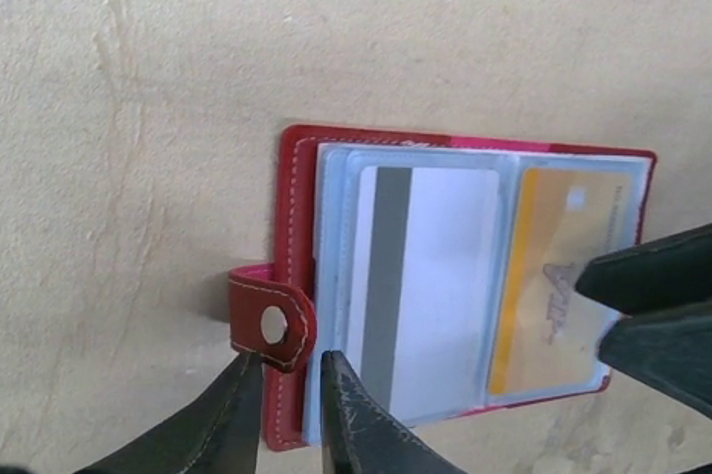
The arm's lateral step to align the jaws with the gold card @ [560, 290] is 10 cm right.
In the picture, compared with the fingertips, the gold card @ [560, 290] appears higher.
